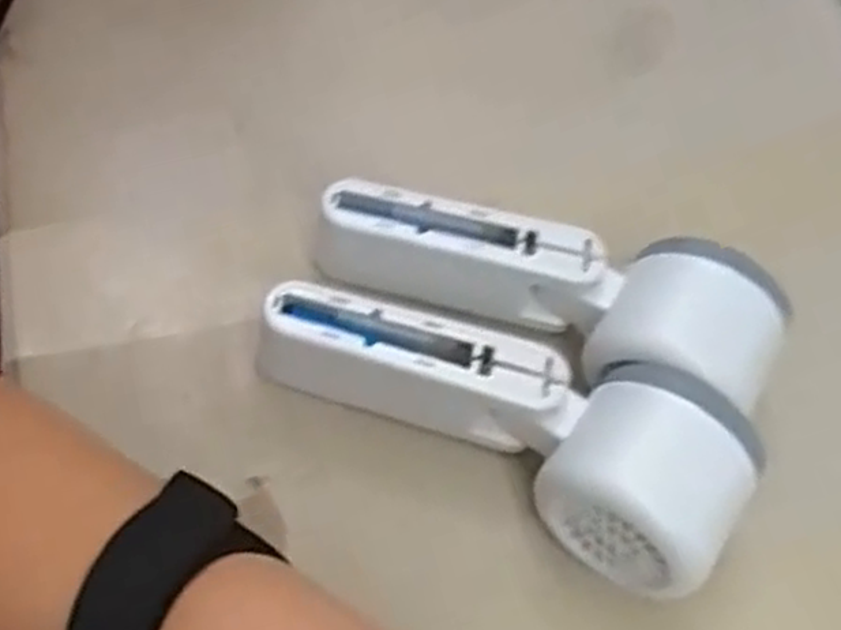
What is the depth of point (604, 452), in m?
0.321
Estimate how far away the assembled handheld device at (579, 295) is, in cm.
37.3
